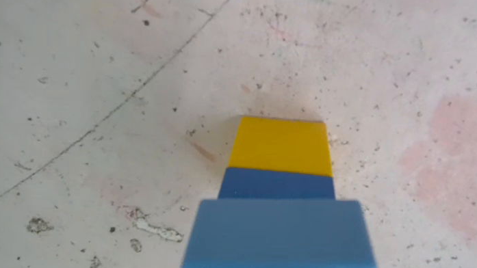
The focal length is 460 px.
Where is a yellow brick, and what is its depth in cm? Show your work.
Position in the image: (276, 143)
Edge pixels: (235, 141), (329, 149)
Apparent size = √((329 - 235)² + (149 - 141)²) = 94 px
True size ≈ 3.1 cm
Depth = focal length × true size / apparent size = 460 × 3.1 / 94 = 15.2 cm
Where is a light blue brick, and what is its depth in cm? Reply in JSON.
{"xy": [276, 260], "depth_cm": 7.4}
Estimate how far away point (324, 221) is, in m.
0.084
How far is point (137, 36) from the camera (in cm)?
16.2
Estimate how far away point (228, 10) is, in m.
0.158
